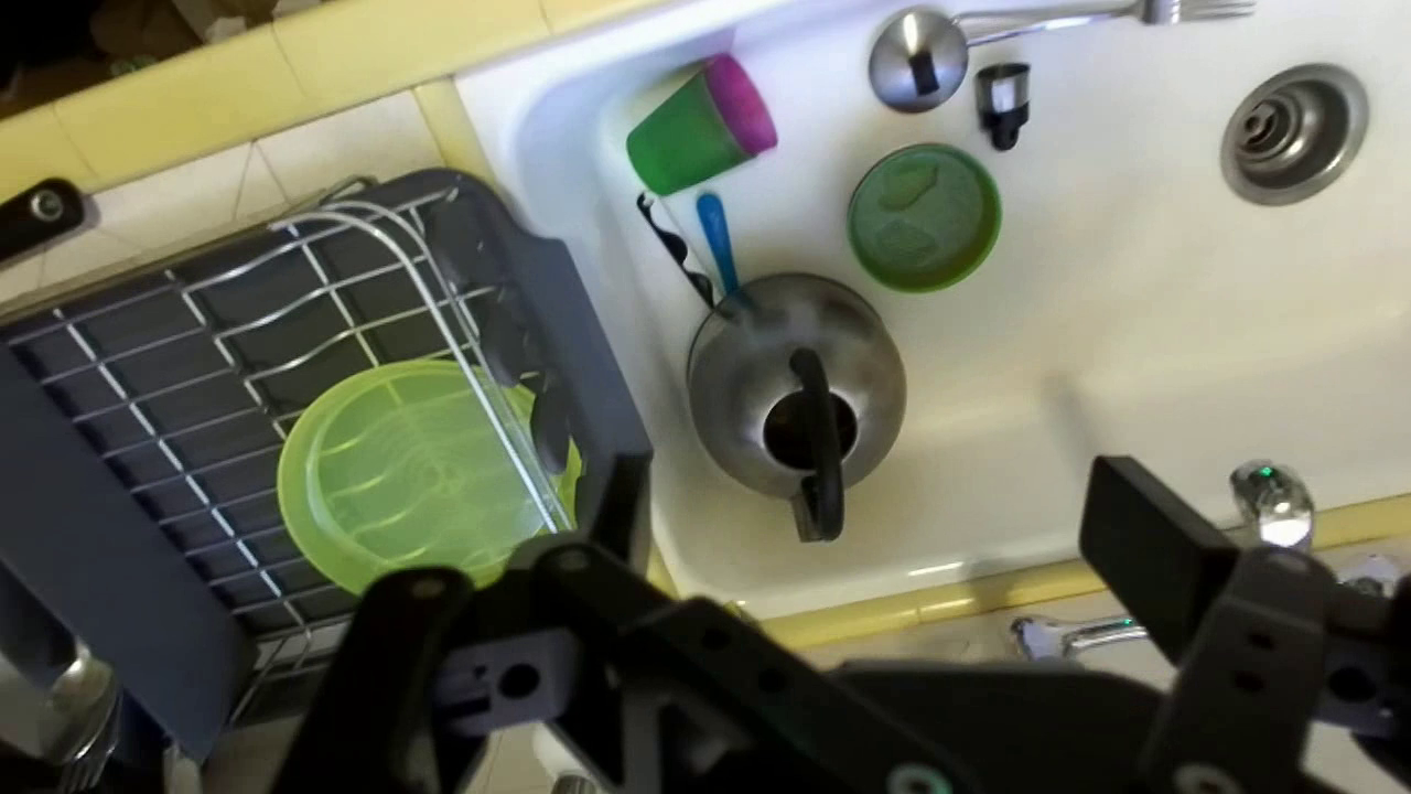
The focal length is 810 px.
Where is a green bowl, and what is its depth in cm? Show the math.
Pixel: (923, 211)
Edge pixels: (869, 273), (979, 163)
Span in the image = sqrt((979 - 869)^2 + (273 - 163)^2) = 156 px
True span: about 11.7 cm
Distance = focal length * true span / span in the image = 810 * 11.7 / 156 = 60.8 cm
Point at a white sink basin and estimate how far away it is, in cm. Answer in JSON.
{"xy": [1173, 326], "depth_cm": 71.8}
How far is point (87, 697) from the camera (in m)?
0.555
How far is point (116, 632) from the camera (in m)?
0.545
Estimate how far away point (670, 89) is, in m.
0.608
